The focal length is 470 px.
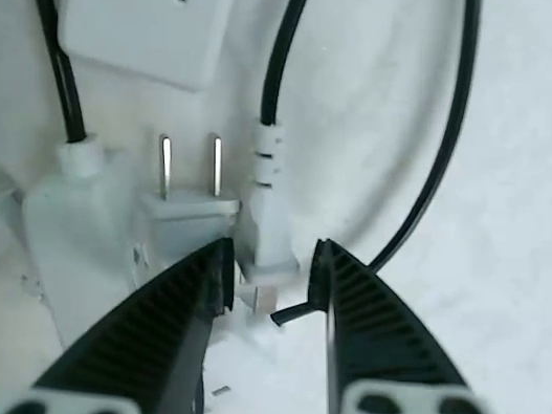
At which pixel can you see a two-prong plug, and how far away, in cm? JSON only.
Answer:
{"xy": [188, 201], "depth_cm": 11.8}

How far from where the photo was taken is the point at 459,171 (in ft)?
0.411

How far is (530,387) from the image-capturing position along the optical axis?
0.176 metres

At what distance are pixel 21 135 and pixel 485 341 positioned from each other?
0.154m

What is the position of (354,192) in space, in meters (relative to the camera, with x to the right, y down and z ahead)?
(0.021, -0.004, 0.129)

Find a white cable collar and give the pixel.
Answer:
[271,220]

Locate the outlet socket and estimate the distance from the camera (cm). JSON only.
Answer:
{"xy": [151, 4], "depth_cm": 8.2}

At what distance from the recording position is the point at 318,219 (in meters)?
0.134

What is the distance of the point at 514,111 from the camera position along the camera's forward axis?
116 mm

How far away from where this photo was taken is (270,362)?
16.8 cm

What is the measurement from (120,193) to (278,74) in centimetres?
4.6

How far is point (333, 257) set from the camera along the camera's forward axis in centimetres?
12.0

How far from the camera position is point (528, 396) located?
7.04 inches

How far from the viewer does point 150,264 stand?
0.118m

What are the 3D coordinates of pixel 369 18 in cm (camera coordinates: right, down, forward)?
(2.0, -4.1, 10.3)

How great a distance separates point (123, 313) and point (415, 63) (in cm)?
8.4

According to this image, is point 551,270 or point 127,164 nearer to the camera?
point 127,164

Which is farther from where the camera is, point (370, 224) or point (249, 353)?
point (249, 353)

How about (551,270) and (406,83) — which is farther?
(551,270)

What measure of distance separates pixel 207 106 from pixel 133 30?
0.032m
